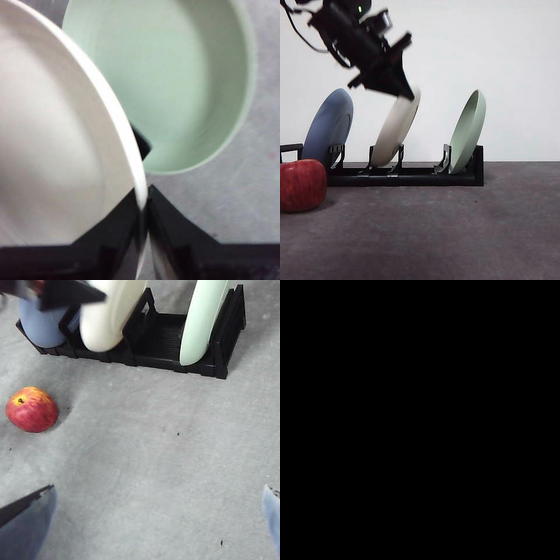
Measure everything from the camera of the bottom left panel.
(1) Quick sanity check: is the apple at <32, 409> closer than 80 cm to the end effector tips? Return JSON.
Solution: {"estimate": true}
